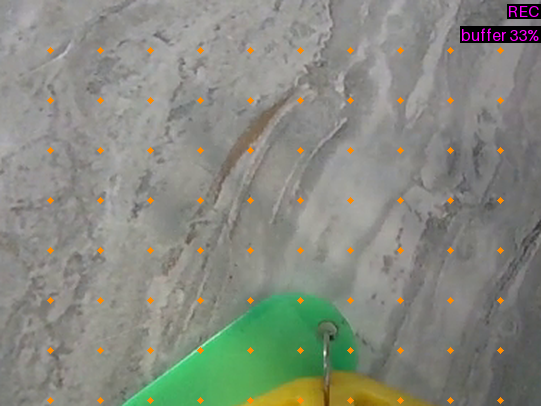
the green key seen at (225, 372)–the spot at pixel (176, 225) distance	0.027 m
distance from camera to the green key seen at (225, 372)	0.099 m
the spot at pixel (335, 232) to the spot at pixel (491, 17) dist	0.052 m
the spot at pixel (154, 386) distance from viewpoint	0.100 m
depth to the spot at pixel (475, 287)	0.103 m
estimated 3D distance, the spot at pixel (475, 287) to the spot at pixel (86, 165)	0.075 m
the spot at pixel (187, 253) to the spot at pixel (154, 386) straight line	0.024 m
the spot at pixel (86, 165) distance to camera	0.104 m
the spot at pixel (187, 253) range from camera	0.103 m
